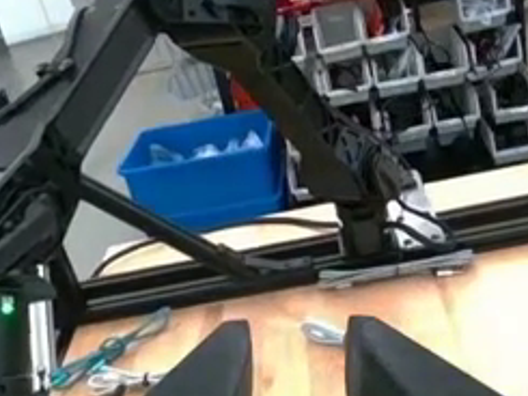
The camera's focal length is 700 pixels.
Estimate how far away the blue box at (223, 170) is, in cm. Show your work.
Physical size ≈ 54.3 cm
Opposite edges: (131, 188), (281, 160)
Size in the image = √((281 − 131)² + (188 − 160)²) = 153 px
Distance = focal length × physical size / size in the image = 700 × 54.3 / 153 = 248.4 cm
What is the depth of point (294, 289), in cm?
79.5
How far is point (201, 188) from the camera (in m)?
2.45
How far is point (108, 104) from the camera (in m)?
0.45
